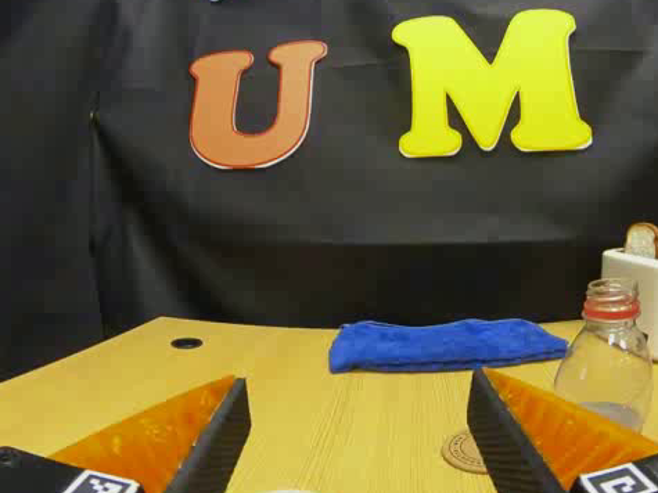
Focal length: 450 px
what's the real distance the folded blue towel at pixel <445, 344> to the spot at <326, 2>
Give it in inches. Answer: ~31.9 inches
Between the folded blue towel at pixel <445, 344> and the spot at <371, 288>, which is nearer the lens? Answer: The folded blue towel at pixel <445, 344>
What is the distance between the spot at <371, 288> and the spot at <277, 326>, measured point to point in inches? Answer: ~8.6 inches
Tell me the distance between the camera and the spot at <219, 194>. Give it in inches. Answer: ~34.8 inches
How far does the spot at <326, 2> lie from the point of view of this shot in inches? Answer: ~32.5 inches
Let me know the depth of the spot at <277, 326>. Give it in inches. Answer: ~34.6 inches
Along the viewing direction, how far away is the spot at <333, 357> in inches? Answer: ~24.5 inches
